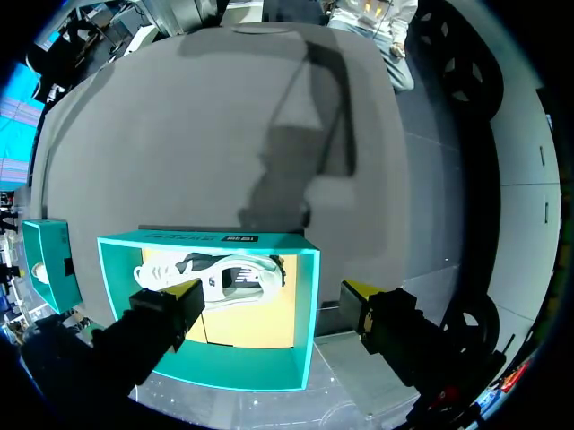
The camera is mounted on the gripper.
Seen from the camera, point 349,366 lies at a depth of 0.247 meters.
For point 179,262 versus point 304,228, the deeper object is point 304,228.
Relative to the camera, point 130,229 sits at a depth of 0.350 meters.
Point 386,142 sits 0.382 meters from the camera.
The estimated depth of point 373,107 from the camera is 0.376 meters.
